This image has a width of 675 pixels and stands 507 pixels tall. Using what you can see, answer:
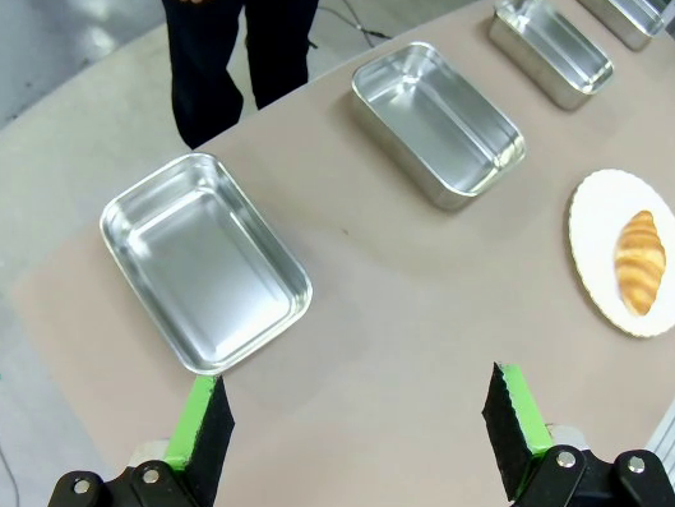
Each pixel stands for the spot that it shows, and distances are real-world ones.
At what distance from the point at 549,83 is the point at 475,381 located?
1.339 ft

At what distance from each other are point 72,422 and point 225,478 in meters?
1.007

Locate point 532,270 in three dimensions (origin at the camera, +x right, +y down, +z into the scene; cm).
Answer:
(21.8, 1.7, 48.5)

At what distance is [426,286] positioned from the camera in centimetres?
45.9

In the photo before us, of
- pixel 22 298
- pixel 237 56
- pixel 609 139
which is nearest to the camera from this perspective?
pixel 22 298

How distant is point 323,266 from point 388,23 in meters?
1.644

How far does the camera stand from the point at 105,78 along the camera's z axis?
4.970 feet

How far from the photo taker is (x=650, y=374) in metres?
0.467

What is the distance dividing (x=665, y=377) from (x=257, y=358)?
0.499 metres

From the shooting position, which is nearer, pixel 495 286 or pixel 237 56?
pixel 495 286

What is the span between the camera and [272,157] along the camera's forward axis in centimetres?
47.8

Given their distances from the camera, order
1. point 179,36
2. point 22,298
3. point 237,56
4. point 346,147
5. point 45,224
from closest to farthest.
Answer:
1. point 22,298
2. point 346,147
3. point 179,36
4. point 45,224
5. point 237,56

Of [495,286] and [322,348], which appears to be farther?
[495,286]

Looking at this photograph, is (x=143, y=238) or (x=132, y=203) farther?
(x=143, y=238)

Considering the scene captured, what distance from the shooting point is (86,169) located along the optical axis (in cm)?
138.9

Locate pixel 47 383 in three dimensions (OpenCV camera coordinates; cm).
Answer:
(-83.2, 37.2, 111.4)

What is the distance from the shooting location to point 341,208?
472 mm

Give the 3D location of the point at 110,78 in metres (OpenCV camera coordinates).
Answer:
(-0.850, -0.668, 1.518)

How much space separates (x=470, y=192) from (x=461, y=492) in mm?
311

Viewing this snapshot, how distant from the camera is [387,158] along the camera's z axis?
49.9 cm

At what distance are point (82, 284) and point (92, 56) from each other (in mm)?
1572

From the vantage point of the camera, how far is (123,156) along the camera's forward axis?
142.3cm

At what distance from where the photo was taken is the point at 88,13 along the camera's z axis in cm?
161.2
